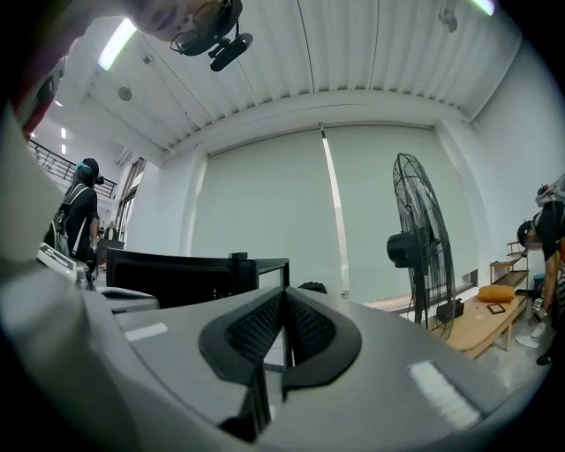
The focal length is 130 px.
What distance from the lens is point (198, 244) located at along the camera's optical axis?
1.508m

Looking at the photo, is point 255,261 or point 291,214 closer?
point 255,261

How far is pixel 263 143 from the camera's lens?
5.254ft

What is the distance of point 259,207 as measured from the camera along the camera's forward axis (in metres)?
1.402

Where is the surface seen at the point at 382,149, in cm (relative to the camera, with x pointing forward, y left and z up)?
(120.0, -110.1, 82.9)

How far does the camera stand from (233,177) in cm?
158.8

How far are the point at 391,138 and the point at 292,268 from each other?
1892mm

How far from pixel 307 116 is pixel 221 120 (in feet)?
4.051

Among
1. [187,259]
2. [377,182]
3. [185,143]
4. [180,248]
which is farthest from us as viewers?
[185,143]

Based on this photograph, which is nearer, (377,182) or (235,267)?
(235,267)

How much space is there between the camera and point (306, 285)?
1086mm

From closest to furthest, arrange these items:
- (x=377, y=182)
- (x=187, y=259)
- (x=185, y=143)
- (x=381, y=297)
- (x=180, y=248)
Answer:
(x=187, y=259) → (x=381, y=297) → (x=377, y=182) → (x=180, y=248) → (x=185, y=143)

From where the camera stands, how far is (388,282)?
3.105ft

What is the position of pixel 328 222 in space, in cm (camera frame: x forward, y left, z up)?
(119.6, -40.2, 0.9)

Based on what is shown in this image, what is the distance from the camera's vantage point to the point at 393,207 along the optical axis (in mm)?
1066

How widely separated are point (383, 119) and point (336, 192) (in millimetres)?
1290

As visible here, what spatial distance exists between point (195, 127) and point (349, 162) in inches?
89.63

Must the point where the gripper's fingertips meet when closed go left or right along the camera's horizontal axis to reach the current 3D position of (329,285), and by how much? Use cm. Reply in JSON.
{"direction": "right", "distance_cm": 40.1}

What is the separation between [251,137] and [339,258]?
1.858 metres

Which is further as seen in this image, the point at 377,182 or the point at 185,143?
the point at 185,143

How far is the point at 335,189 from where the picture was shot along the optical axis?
1245 millimetres

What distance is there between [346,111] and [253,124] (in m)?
1.169

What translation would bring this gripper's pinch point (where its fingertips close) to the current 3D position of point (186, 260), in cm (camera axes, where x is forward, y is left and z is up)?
(16.5, 22.8, -3.8)

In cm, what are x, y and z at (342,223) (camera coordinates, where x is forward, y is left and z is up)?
(116.3, -51.9, -0.8)

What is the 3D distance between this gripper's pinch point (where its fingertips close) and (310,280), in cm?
115.0

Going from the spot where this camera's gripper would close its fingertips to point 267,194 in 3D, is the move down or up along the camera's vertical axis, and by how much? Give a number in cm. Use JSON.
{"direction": "up", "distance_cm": 35.8}

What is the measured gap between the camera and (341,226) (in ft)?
3.807
